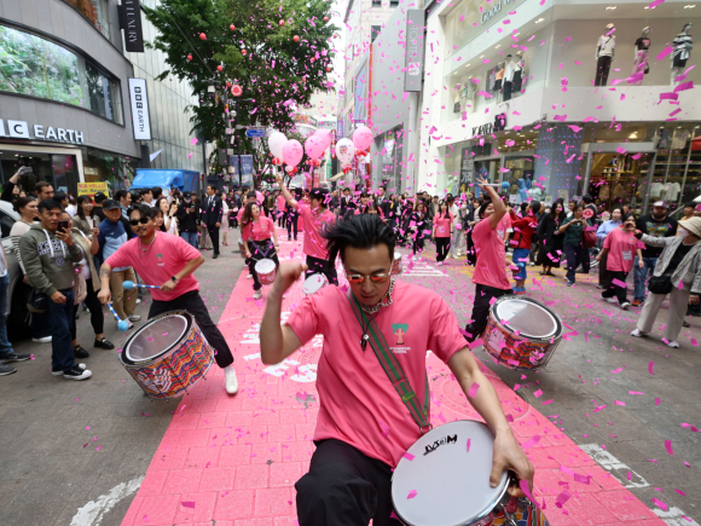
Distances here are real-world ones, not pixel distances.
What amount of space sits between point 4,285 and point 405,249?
11156 mm

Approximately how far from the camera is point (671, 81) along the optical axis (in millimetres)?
11860

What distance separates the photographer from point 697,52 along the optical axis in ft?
39.7

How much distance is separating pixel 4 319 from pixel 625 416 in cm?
661

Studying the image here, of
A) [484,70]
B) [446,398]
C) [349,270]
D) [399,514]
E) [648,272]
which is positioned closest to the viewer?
[399,514]

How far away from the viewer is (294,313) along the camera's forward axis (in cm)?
181

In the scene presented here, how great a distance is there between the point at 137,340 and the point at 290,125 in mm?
21168

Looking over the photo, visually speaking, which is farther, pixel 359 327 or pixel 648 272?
pixel 648 272

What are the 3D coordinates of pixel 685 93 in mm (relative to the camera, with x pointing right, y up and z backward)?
(9886, 4989, -11643)

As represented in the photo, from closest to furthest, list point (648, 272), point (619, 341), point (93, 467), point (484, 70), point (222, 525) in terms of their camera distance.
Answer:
point (222, 525) < point (93, 467) < point (619, 341) < point (648, 272) < point (484, 70)

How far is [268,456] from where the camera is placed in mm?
3008

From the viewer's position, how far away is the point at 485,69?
1742 centimetres

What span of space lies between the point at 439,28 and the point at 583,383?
71.9 ft

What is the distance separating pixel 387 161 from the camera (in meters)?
32.9

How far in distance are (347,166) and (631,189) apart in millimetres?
10946

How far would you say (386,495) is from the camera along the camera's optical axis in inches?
63.8

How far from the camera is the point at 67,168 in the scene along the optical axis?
52.9 ft

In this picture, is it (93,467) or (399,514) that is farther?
(93,467)

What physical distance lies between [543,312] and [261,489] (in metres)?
3.09

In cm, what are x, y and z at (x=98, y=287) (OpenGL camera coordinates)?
(-308, -30, -475)

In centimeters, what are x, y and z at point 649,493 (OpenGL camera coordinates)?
(205, -158, -270)

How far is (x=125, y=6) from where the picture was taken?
2043 cm

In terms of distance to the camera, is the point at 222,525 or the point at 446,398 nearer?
the point at 222,525
